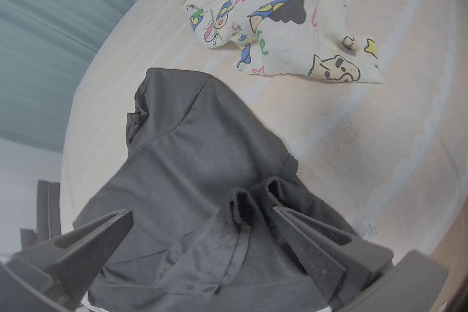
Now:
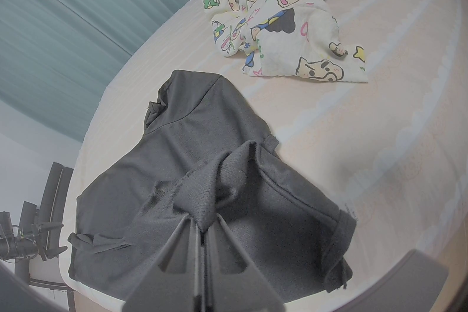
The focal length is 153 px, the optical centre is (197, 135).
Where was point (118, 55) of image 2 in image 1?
[83, 55]
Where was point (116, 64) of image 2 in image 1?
[82, 63]
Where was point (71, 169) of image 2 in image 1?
[57, 184]
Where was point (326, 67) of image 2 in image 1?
[342, 66]
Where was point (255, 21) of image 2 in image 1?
[250, 7]
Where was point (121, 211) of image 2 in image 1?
[124, 240]
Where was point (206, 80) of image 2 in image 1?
[192, 81]
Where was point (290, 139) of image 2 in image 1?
[307, 155]
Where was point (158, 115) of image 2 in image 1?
[140, 127]
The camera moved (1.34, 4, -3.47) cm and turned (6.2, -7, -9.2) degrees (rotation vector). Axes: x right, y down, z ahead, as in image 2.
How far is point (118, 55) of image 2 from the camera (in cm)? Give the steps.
Same point in image 1: (83, 55)
Lens distortion: too large to triangulate
Depth ≈ 140.2 cm
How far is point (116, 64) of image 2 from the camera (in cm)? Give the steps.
Same point in image 1: (82, 63)
Lens distortion: too large to triangulate
Depth ≈ 146.4 cm
